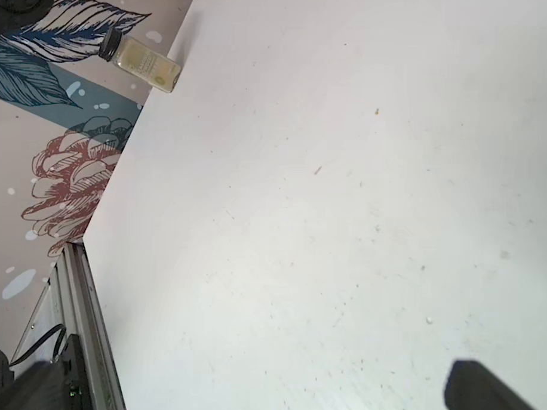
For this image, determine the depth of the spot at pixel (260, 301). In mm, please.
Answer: Roughly 302 millimetres from the viewpoint.
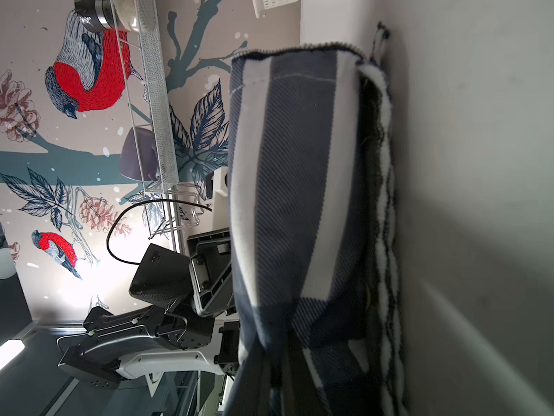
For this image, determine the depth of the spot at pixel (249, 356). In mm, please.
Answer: Roughly 76 millimetres from the viewpoint.
